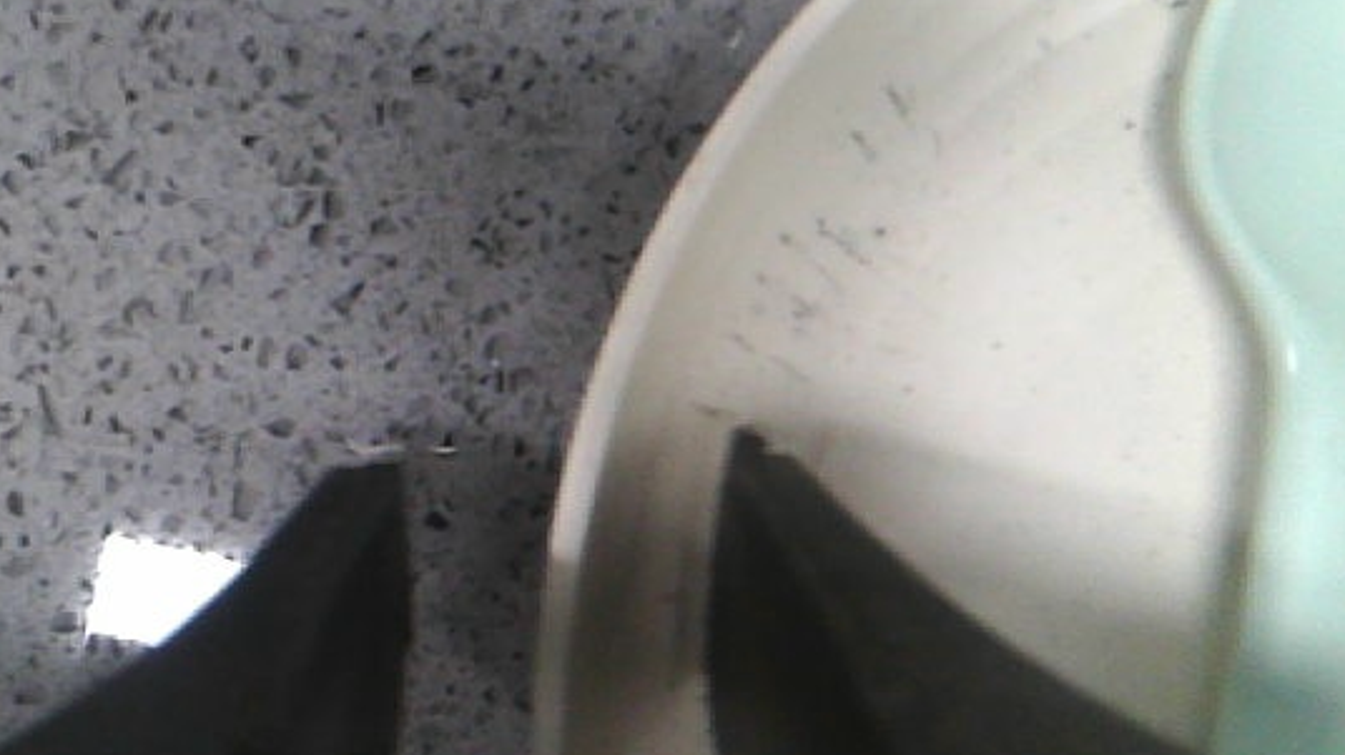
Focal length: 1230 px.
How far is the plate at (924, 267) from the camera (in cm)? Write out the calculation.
True size ≈ 6.8 cm
Opposite edges: (640, 261), (1252, 360)
Size in the image = √((1252 - 640)² + (360 - 261)²) = 620 px
Depth = focal length × true size / size in the image = 1230 × 6.8 / 620 = 13.5 cm
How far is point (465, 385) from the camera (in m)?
0.136
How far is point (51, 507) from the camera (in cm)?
13.4
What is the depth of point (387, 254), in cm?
13.8
